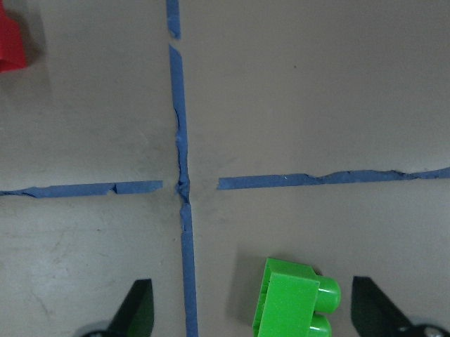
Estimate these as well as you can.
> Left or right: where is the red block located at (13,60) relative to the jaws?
Left
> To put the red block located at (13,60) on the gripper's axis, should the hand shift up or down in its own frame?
Up
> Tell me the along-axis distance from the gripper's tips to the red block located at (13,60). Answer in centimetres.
10.3 cm
